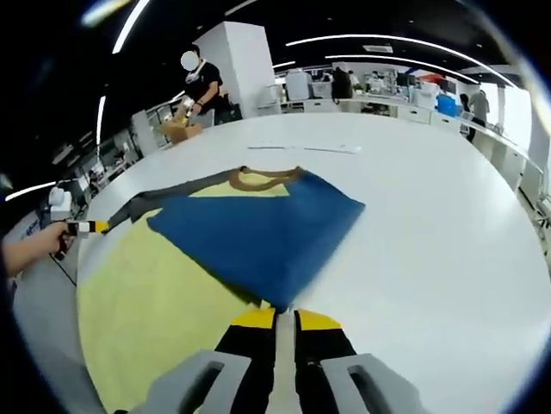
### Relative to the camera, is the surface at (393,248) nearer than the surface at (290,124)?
yes

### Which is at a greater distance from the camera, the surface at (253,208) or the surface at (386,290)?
the surface at (253,208)

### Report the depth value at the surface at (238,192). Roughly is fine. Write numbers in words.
two hundred sixty-eight millimetres

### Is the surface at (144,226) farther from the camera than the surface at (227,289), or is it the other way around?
the surface at (144,226)

